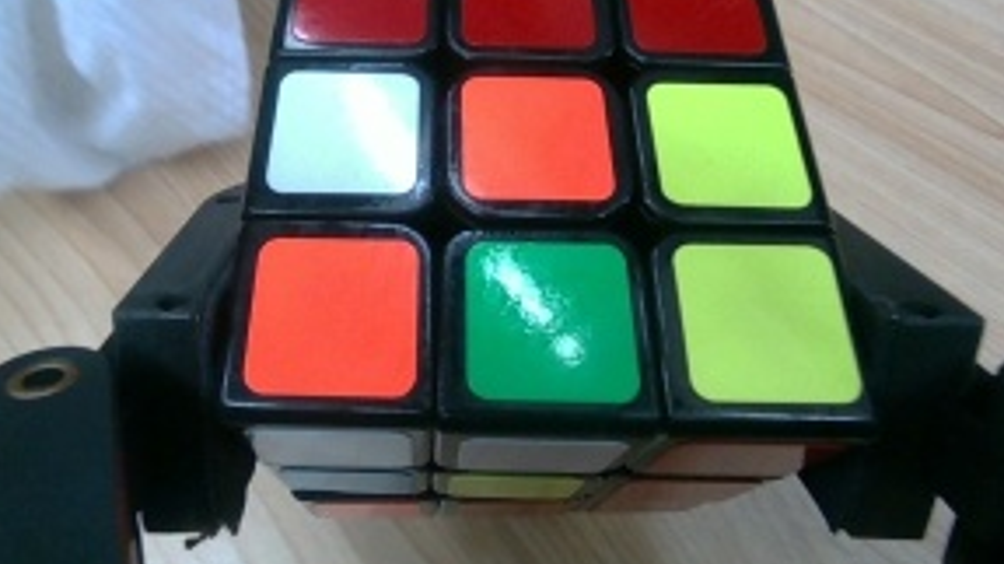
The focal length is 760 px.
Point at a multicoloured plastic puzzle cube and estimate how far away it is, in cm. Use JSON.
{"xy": [540, 334], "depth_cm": 5.8}
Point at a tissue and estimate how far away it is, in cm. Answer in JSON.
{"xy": [71, 43], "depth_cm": 16.3}
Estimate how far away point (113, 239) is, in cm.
18.6
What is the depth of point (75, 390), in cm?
6.1
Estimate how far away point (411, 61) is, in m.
0.07
